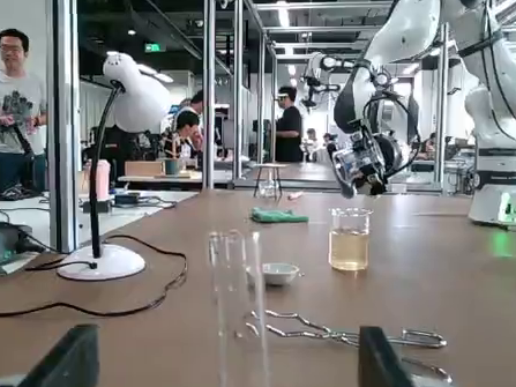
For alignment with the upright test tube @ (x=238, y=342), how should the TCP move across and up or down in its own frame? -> 1.1cm to the left and 12.7cm down
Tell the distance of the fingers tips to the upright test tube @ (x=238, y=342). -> roughly 27.9cm
